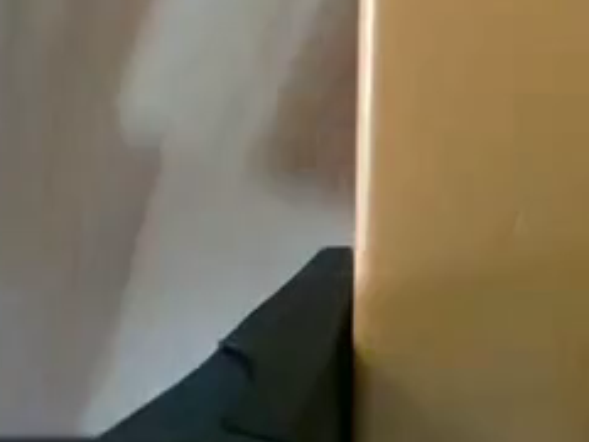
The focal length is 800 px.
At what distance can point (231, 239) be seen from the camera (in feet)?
0.448

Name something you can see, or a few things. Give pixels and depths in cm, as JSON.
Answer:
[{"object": "orange block", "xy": [521, 192], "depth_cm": 7.2}]

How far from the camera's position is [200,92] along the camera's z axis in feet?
0.430

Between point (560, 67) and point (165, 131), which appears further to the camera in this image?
point (165, 131)

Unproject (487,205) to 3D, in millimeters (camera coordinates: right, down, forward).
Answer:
(18, -1, 73)

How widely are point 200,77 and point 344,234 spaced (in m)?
0.035

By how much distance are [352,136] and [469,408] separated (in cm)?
6.0

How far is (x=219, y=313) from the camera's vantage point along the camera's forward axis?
0.457ft

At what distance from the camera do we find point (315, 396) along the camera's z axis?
7.2cm

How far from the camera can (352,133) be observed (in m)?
0.132

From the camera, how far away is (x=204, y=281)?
138 mm

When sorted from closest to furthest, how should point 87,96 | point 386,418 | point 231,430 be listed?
point 231,430
point 386,418
point 87,96

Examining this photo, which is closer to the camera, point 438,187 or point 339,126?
point 438,187

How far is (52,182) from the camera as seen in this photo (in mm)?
135

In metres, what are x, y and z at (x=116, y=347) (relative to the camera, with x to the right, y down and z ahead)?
(-0.029, 0.021, 0.141)

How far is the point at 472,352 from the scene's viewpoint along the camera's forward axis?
0.262 ft

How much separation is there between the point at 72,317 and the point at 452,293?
8.2 centimetres

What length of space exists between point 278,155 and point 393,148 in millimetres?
62
